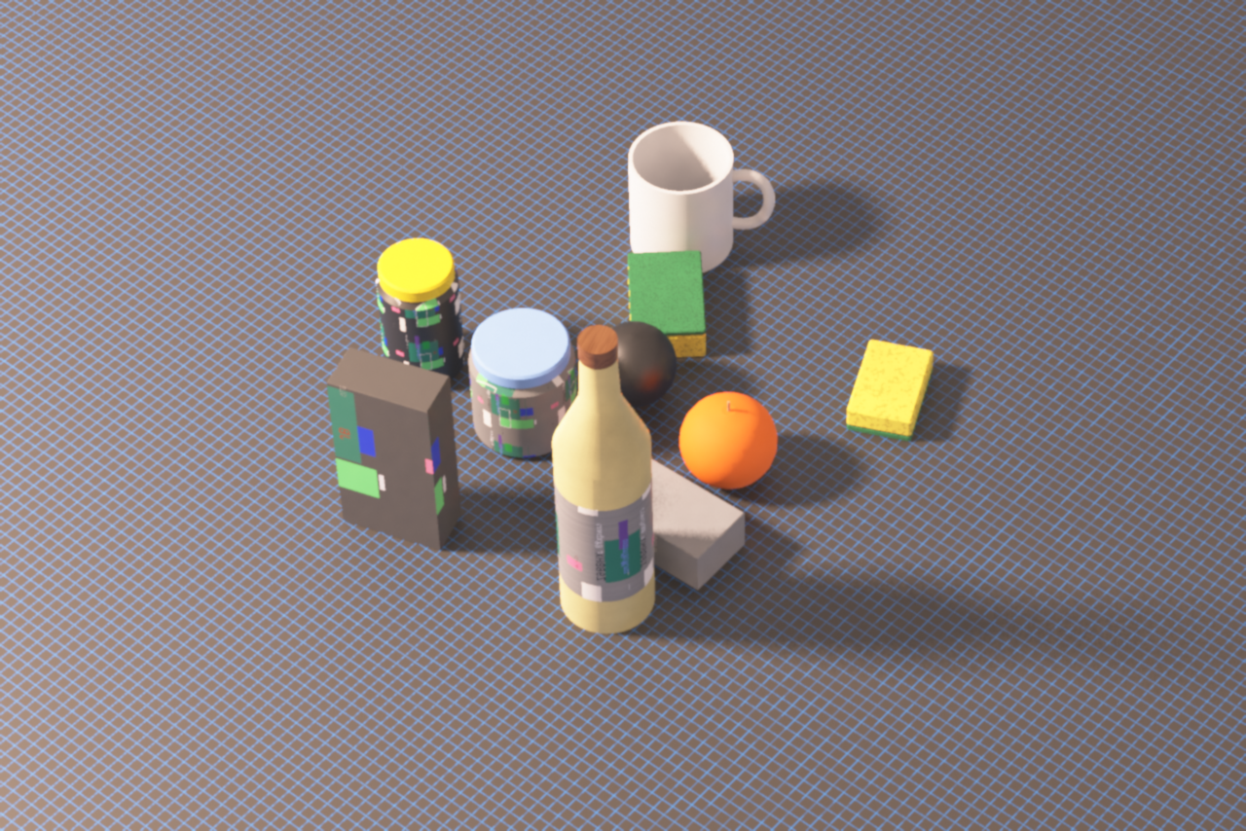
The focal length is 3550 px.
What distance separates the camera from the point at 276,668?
9.280 feet

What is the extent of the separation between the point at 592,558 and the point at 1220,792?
0.516 m

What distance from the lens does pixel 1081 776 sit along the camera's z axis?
8.985ft

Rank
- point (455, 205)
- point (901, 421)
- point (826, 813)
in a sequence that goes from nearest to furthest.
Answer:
point (826, 813), point (901, 421), point (455, 205)

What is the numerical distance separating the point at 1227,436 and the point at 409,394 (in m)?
0.698

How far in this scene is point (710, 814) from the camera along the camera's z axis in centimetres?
272.2

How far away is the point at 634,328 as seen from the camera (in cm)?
297.3

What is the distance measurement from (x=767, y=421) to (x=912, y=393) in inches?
5.61

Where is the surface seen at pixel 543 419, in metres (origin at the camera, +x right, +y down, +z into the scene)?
(-0.066, 0.004, 2.938)

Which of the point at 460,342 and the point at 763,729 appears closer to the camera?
the point at 763,729

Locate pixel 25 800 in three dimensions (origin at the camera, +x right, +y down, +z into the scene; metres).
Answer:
(-0.461, 0.297, 2.746)

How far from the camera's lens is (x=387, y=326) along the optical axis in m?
2.983

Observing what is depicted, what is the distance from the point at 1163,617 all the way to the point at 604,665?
17.67 inches

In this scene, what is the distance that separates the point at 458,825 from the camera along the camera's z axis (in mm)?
2721

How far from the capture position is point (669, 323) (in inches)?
119.30

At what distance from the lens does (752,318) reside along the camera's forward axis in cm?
307.8

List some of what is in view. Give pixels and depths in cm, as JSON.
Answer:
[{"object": "jar", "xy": [421, 307], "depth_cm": 295.2}, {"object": "sponge", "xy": [670, 297], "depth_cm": 305.1}]

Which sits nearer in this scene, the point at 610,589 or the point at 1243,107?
the point at 610,589
